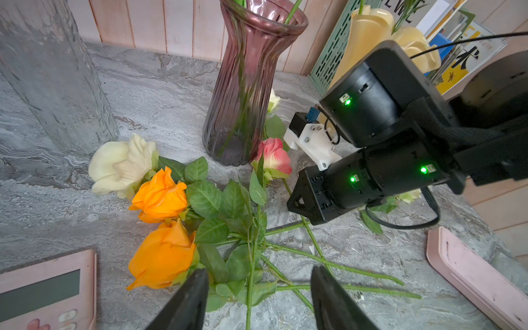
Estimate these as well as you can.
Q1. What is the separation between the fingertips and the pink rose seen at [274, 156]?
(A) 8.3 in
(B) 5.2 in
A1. A

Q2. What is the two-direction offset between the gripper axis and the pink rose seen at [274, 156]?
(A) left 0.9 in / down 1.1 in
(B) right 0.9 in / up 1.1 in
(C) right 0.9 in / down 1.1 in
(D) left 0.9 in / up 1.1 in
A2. C

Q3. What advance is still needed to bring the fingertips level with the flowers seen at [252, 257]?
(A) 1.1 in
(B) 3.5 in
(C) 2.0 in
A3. B

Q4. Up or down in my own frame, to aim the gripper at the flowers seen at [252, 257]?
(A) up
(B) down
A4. B

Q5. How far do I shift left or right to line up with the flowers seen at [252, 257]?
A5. Left 0.3 in.

